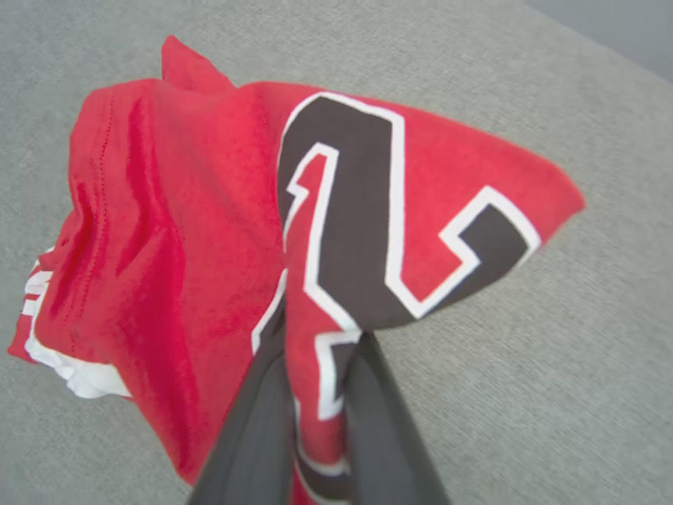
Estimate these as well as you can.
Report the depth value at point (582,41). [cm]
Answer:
I'd estimate 21.9 centimetres.
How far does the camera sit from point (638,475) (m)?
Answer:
0.155 metres or so.
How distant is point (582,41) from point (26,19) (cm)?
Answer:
Looks like 38.2 centimetres.
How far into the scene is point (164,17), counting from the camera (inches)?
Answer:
The depth is 8.7 inches.
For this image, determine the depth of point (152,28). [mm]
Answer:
About 219 millimetres.
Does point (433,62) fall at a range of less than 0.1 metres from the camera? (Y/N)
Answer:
N.
